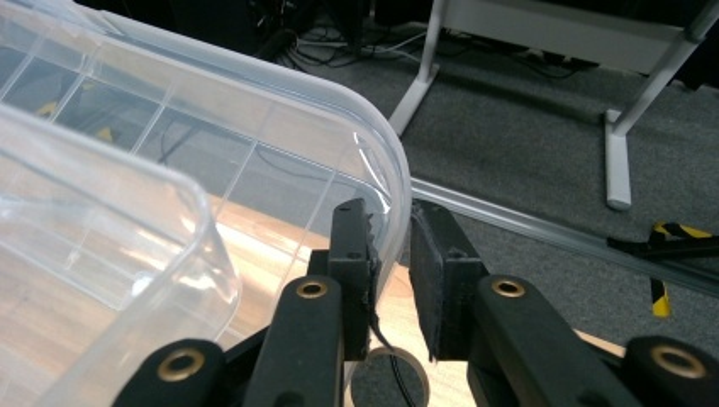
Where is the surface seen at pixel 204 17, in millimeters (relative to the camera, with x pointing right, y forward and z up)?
(-546, 1299, 664)

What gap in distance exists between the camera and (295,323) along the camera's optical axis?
2.43 inches

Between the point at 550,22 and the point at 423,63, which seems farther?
the point at 423,63

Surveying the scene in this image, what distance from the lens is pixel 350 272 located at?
79 mm

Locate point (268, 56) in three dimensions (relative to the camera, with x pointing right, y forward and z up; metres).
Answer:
(-0.362, 1.488, 0.600)

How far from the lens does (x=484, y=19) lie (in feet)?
4.13

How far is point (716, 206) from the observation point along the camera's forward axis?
1188 mm

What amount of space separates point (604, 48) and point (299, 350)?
4.871 feet

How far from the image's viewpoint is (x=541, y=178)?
123.0 cm

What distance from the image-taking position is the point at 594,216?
3.758 ft

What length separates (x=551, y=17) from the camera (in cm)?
117.4

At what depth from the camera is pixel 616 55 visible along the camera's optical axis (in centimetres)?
118.4

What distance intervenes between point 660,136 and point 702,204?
322 millimetres

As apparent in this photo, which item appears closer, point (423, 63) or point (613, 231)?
point (613, 231)

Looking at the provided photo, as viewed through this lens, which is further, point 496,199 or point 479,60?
point 479,60

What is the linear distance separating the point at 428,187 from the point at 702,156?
103.9 centimetres

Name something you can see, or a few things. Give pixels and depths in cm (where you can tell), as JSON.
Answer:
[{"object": "white metal stand", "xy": [619, 161], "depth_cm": 124.8}, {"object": "top tray", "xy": [373, 153]}]

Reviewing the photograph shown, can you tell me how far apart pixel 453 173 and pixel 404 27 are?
3.029 ft
